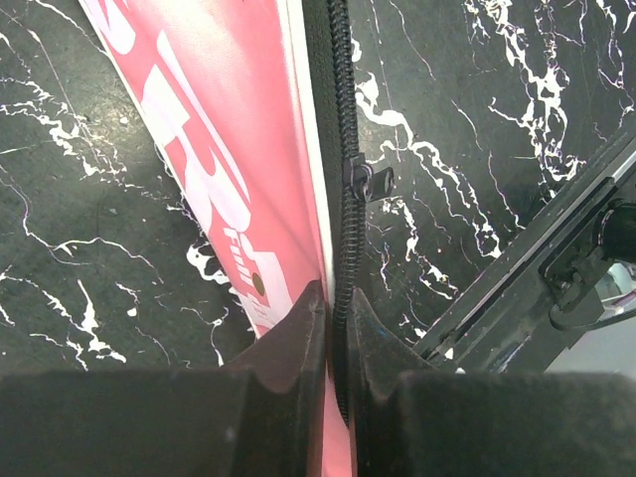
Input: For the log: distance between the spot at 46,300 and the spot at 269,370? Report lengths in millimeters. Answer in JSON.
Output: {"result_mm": 259}
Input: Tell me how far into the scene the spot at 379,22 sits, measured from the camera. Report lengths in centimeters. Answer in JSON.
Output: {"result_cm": 31.6}
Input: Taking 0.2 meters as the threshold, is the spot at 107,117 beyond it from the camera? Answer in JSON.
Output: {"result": true}
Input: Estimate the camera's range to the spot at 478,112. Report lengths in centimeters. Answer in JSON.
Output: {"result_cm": 36.1}
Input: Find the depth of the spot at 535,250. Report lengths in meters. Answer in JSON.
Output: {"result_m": 0.417}
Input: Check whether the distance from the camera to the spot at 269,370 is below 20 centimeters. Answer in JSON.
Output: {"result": true}
